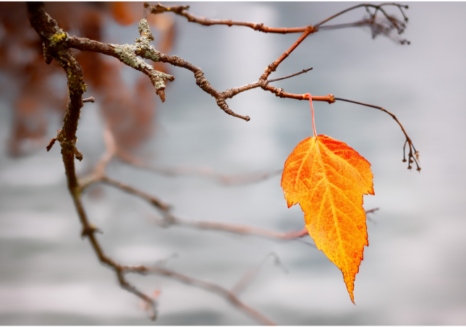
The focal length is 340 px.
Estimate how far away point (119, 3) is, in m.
0.176
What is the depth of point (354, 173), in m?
0.111
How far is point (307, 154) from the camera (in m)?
0.112
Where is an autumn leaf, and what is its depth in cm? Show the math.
Location: (331, 199)
Opposite edges: (309, 95), (354, 302)
Size in the image = √((354 − 309)² + (302 − 95)²) = 212 px
Physical size ≈ 6.8 cm
Distance = focal length × physical size / size in the image = 340 × 6.8 / 212 = 10.9 cm
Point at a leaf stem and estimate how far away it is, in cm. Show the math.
Location: (312, 111)
Opposite edges: (309, 93), (315, 136)
Size in the image = √((315 − 309)² + (136 − 93)²) = 43 px
Physical size ≈ 1.5 cm
Distance = focal length × physical size / size in the image = 340 × 1.5 / 43 = 11.9 cm
